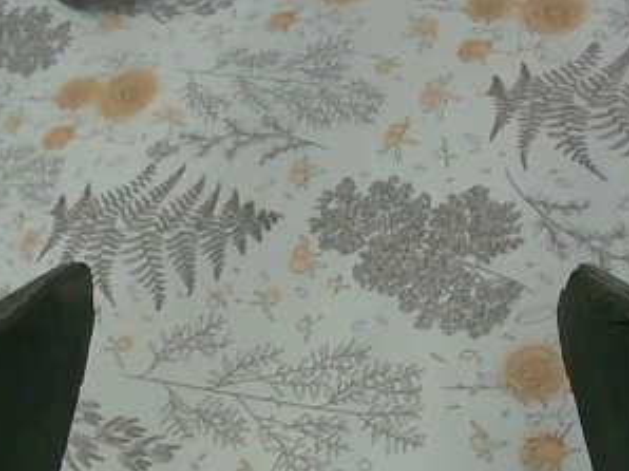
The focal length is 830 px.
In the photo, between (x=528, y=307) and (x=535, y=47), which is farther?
(x=535, y=47)

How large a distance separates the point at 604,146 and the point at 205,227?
0.235 meters

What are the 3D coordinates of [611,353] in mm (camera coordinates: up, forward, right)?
(-18, 124, 44)

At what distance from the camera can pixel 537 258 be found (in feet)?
1.421

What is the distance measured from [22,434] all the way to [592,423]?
0.287 feet

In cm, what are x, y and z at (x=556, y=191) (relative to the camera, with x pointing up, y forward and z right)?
(2.5, 45.0, 13.3)

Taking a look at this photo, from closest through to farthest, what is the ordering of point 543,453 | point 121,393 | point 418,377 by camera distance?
1. point 543,453
2. point 418,377
3. point 121,393

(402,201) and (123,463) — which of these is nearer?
(123,463)

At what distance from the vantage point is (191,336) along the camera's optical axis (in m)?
0.463

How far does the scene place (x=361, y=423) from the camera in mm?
414

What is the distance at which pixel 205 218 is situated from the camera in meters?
0.502

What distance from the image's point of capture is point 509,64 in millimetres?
500

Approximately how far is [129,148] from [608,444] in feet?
1.510

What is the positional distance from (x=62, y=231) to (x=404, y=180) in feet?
0.715

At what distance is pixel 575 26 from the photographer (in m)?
0.502

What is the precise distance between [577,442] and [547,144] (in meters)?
0.169

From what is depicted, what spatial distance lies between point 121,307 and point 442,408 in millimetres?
195

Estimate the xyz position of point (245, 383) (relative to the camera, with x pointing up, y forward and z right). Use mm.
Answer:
(-77, 441, -36)

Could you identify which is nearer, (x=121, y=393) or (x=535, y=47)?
(x=121, y=393)

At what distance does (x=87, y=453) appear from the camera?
1.458ft

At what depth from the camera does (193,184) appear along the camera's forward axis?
0.517 m

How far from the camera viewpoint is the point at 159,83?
570mm

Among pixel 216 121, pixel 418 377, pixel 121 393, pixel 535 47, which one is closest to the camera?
pixel 418 377
